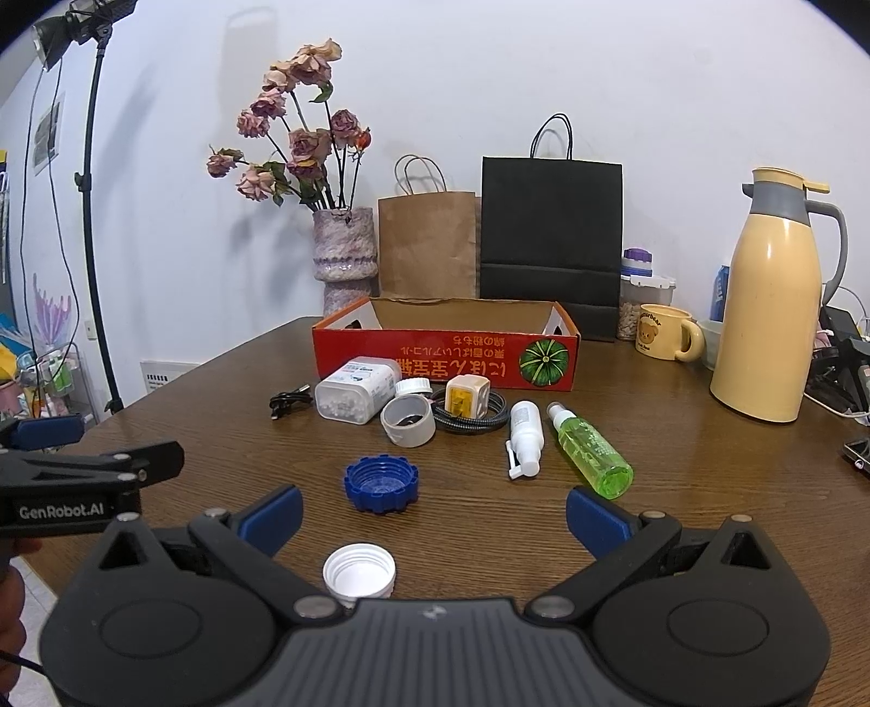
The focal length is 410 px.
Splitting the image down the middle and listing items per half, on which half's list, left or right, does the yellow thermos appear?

right

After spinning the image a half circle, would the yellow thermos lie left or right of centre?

left

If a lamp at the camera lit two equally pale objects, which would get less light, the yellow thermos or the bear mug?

the bear mug

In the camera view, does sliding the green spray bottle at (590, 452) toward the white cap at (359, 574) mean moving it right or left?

left

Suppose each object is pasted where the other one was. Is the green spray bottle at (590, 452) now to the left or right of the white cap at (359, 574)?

left

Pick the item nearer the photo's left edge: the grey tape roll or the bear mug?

the grey tape roll

